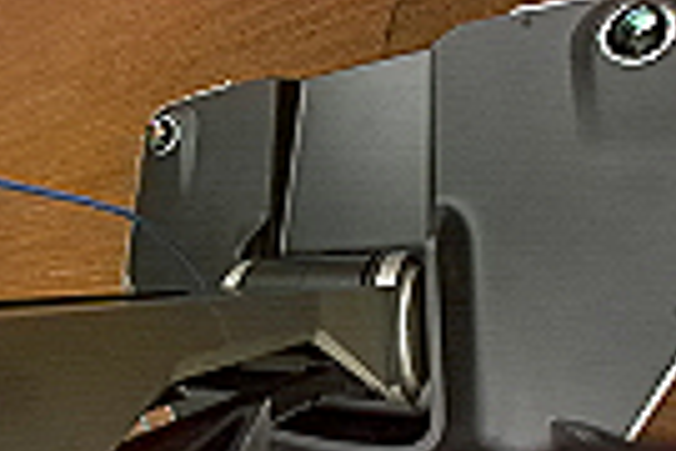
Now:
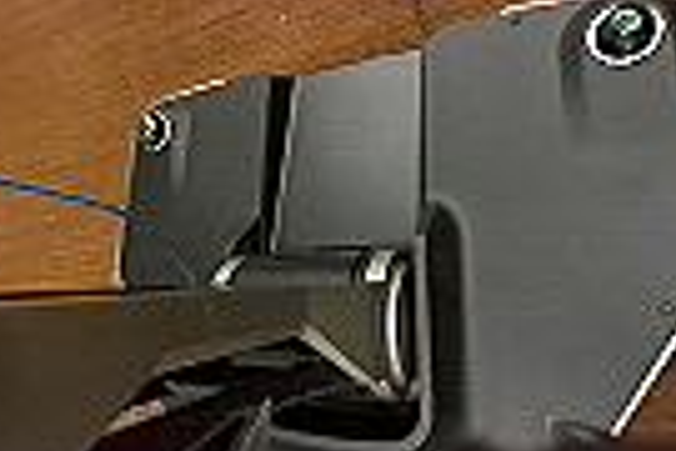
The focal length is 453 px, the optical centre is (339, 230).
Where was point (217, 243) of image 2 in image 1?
[227, 246]
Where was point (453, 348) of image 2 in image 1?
[464, 352]
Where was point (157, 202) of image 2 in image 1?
[166, 206]
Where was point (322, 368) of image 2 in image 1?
[335, 373]
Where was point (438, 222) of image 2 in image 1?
[448, 227]
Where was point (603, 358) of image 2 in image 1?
[617, 362]
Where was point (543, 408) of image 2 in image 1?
[556, 413]
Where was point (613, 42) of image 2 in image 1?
[625, 42]
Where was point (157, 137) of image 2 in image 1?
[165, 142]
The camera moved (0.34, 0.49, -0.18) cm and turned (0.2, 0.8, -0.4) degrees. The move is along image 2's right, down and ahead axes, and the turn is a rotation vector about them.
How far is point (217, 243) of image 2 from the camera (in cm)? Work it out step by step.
Same point in image 1: (227, 246)
Lens distortion: small
Corrected for the turn = (227, 246) rotated by (-0.2, -0.8, 0.4) degrees = (220, 247)
Shift in y = 247 - 243 = 4 px, too small to triangulate
Estimated depth ~ 54.6 cm
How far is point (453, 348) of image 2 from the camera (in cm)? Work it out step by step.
Same point in image 1: (464, 352)
Lens distortion: small
Corrected for the turn = (464, 352) rotated by (-0.2, -0.8, 0.4) degrees = (456, 354)
Shift in y = 354 - 348 = 6 px, too small to triangulate
Estimated depth ~ 40.1 cm
